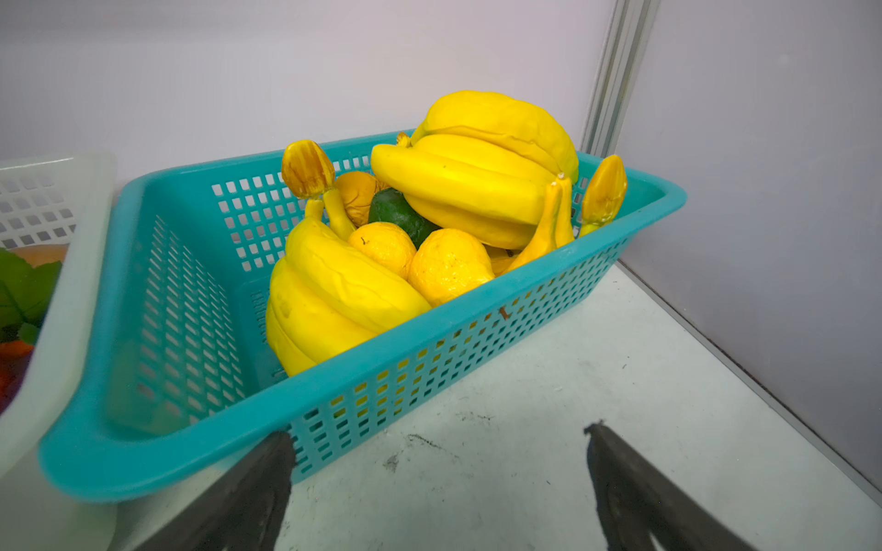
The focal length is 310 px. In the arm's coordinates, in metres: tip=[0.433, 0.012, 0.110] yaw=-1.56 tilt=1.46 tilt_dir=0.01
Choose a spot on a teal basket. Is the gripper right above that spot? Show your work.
Teal basket: pixel (185, 391)
Spot straight below the gripper: below the image
Error right in the image ≈ -0.107 m
Error up in the image ≈ 0.033 m
Image right, in the arm's axes = (cos(yaw), sin(yaw)) = (cos(-1.56), sin(-1.56)) = (0.011, -1.000)
Image up, in the arm's axes = (-sin(yaw), cos(yaw)) = (1.000, 0.011)
Move = error right × image right + error up × image up = -0.107 × (0.011, -1.000) + 0.033 × (1.000, 0.011) = (0.032, 0.107) m
Target = tip + move = (0.433, 0.012) + (0.032, 0.107) = (0.465, 0.119) m
Length of the move = √(0.032² + 0.107²) = 0.112 m
Lined up (within 0.02 m)? 0.112 ≥ 0.02, so no
